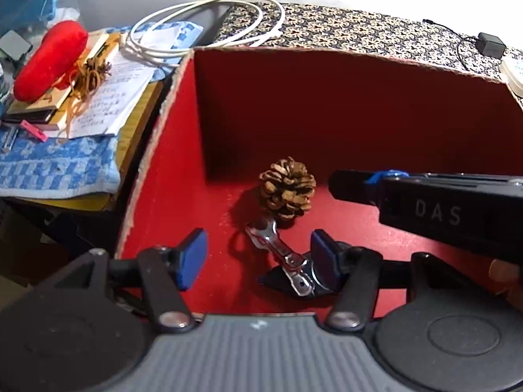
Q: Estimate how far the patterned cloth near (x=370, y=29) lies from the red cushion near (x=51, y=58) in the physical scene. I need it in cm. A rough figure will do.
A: 57 cm
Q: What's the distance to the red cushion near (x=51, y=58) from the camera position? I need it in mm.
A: 352 mm
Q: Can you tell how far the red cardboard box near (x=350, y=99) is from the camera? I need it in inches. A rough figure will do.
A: 10 in
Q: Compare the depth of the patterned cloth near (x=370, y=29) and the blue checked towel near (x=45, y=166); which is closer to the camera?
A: the blue checked towel
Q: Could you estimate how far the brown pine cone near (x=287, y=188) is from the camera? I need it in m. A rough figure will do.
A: 0.25 m
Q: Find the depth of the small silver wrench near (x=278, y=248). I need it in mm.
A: 222 mm
